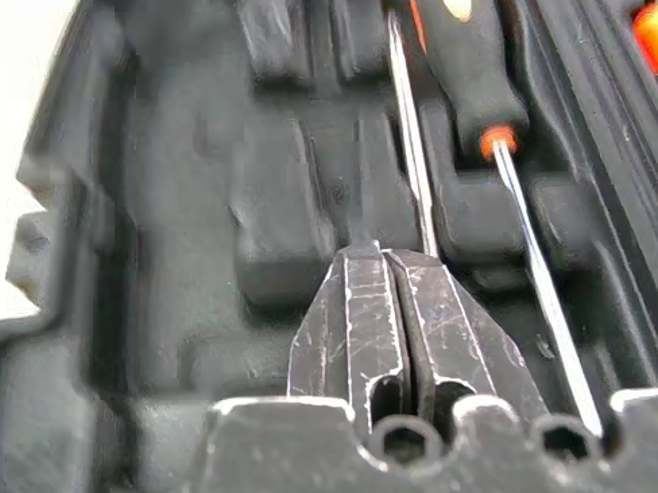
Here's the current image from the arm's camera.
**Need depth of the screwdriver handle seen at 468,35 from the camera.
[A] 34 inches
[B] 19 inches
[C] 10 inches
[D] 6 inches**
[D]

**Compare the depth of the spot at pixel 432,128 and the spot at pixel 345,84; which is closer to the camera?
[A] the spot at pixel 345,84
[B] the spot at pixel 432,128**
[B]

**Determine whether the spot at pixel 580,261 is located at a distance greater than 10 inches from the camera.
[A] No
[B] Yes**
[A]

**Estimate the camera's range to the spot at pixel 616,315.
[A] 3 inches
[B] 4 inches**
[B]

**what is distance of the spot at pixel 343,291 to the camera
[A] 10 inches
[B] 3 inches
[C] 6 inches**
[B]

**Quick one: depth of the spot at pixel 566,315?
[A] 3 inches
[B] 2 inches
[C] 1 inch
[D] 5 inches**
[D]

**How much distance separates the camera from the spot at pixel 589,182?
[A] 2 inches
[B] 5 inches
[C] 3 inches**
[B]

